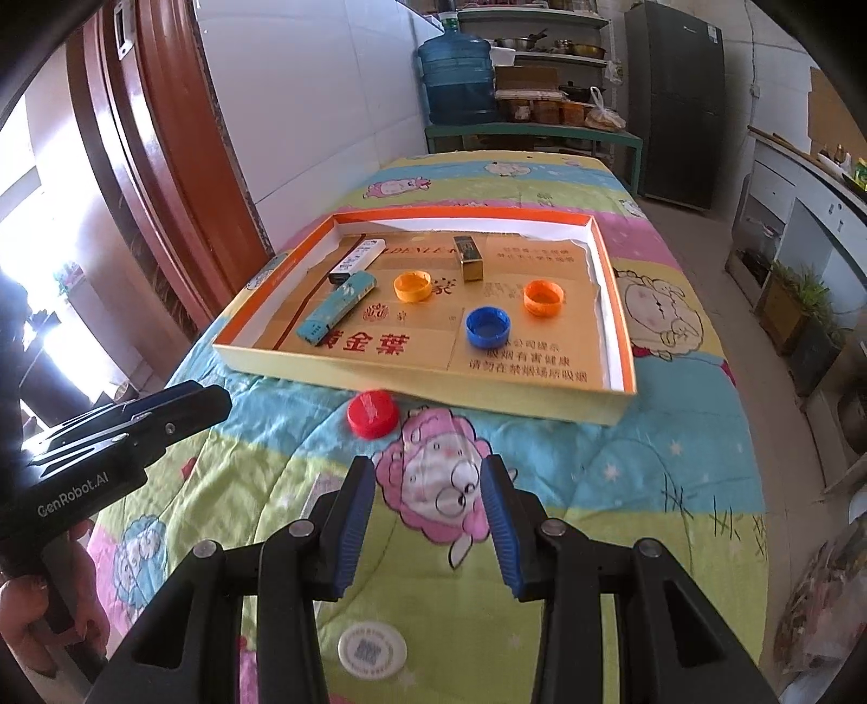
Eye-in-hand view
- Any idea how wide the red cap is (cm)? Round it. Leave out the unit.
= 3
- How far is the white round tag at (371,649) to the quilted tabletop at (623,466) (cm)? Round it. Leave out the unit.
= 16
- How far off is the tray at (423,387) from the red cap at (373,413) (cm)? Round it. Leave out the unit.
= 3
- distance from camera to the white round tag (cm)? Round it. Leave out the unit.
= 11
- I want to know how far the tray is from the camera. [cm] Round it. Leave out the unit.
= 19
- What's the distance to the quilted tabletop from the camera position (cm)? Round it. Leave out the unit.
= 16
